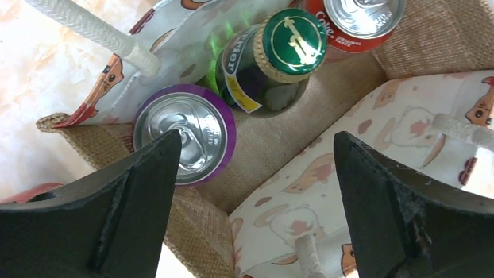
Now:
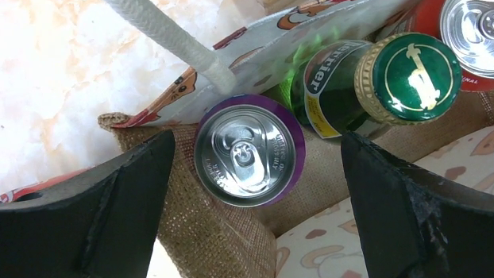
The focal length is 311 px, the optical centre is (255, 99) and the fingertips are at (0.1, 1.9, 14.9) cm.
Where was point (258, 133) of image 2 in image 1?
[190, 116]
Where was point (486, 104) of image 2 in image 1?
[381, 65]
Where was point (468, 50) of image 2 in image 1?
[351, 19]
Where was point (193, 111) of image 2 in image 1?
[128, 105]
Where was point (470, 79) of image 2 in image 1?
[355, 41]
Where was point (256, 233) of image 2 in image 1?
[209, 211]
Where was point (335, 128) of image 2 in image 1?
[256, 100]
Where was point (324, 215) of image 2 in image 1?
[267, 185]
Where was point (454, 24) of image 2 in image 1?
out of view
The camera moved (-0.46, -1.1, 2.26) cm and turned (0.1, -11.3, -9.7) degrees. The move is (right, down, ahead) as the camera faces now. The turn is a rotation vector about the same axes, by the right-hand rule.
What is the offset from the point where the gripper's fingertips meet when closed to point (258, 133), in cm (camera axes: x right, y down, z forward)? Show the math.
Match in image 1: (190, 116)
Lens distortion: small
Corrected for the turn = (190, 116) rotated by (-0.1, 11.3, 9.7) degrees = (250, 110)
Parallax in y = 110 − 133 = -23 px
Pixels from centre = 110 − 99 = 11 px
Depth = (focal length × move down − pixels from centre × move ahead) / parallax = (311 × (-1.1) − 11 × 2.26) / (-23) = (-342.1 − 24.86) / (-23) = -366.96 / (-23) = 16.0 cm
Right of the camera = (x − centre x) × depth / focal length = (258 − 255) × 16.0 / 311 = 0.2 cm
Down from the camera = (y − centre y) × depth / focal length = (133 − 99) × 16.0 / 311 = 1.7 cm
Offset = (right, down, depth) − fingertips = (0.2, 1.7, 16.0) − (0.1, 1.9, 14.9) = (0.1, -0.2, 1.1) cm
Would the fingertips close on that exact spot? maybe
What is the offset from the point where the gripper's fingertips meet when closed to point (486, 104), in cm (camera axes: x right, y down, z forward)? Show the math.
Match in image 1: (381, 65)
Lens distortion: small, but there's too little parallax to triangulate reliably
Depth ≈ 24.4 cm
Right of the camera ≈ 18.4 cm
Down from the camera ≈ 0.4 cm
Offset = (right, down, depth) − fingertips = (18.4, 0.4, 24.4) − (0.1, 1.9, 14.9) = (18.3, -1.5, 9.5) cm
Would the fingertips close on that exact spot? no
